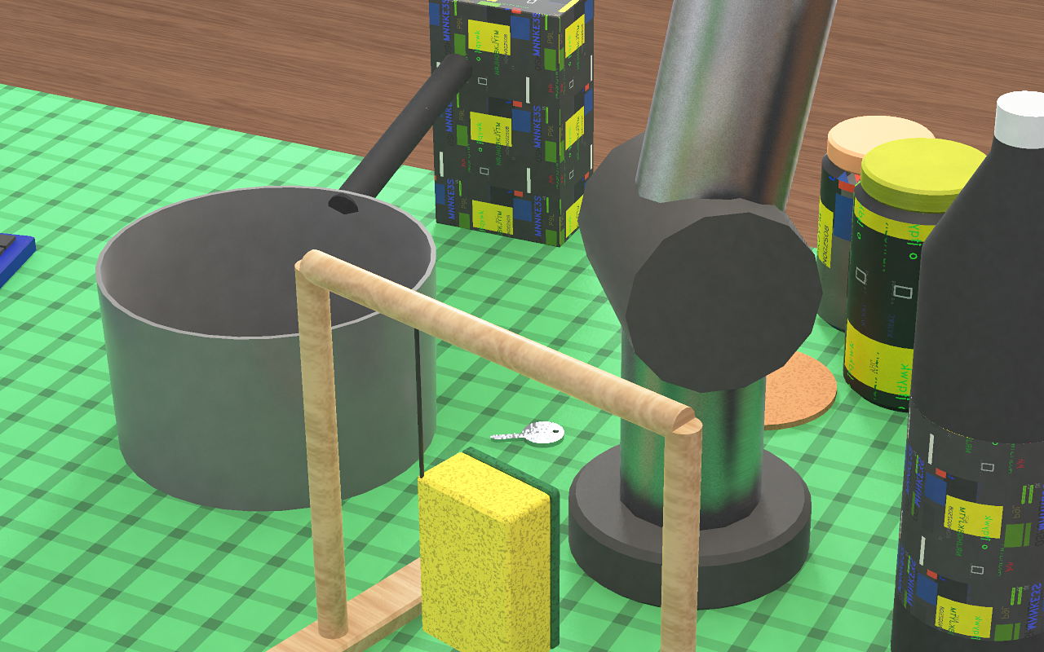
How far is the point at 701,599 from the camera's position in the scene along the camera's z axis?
1257 mm

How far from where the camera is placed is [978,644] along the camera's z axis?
1.173 meters

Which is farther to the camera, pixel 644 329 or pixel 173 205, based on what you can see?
pixel 173 205

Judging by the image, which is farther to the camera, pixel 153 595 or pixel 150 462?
pixel 150 462

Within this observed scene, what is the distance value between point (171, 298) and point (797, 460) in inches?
15.82

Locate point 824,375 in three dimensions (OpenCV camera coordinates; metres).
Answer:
(0.190, 0.031, 1.478)

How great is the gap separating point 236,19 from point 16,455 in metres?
2.582

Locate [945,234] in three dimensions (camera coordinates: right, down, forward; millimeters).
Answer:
(199, -43, 1104)

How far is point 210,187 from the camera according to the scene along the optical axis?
174.3 centimetres

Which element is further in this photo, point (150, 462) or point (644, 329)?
point (150, 462)

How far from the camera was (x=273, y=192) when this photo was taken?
1.472m

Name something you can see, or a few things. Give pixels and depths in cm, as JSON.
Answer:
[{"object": "pot", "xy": [243, 284], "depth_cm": 149.6}]

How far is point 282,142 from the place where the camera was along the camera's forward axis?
181.3 centimetres

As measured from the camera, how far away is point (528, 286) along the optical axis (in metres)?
1.597

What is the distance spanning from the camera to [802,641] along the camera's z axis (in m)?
1.239

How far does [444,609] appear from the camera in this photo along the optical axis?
45.48 inches

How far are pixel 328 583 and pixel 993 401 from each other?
351 mm

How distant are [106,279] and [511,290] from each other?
31.1 cm
